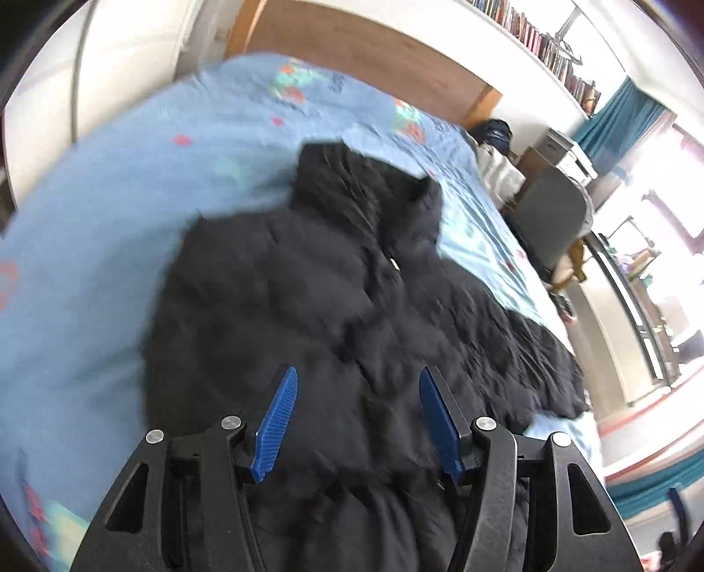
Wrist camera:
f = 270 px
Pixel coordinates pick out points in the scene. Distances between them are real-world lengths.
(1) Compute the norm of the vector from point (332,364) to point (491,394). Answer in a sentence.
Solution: The distance is about 10.7 in.
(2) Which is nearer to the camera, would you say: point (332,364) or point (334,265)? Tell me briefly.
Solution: Point (332,364).
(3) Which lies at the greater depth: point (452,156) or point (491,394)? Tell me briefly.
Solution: Probably point (452,156).
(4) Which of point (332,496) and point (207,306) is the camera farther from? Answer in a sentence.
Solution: It would be point (207,306).
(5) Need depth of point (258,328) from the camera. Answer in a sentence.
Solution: The camera is 9.7 in from point (258,328).
